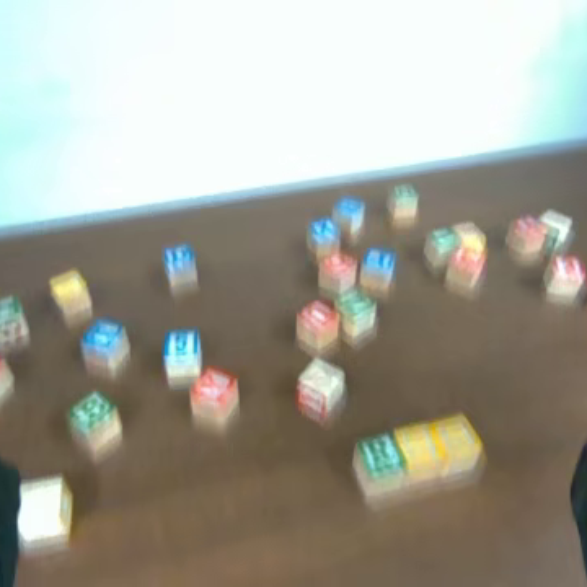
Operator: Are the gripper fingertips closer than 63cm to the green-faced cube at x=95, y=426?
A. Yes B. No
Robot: A
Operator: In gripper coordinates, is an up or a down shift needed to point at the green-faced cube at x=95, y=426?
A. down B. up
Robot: A
